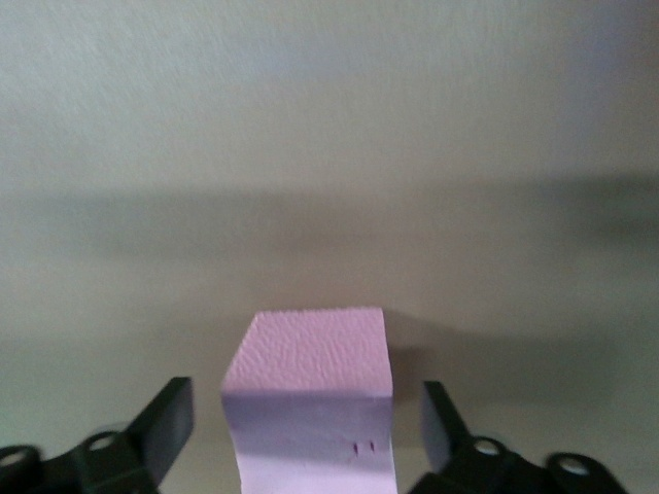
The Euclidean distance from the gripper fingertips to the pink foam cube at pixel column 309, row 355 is 0.026m.
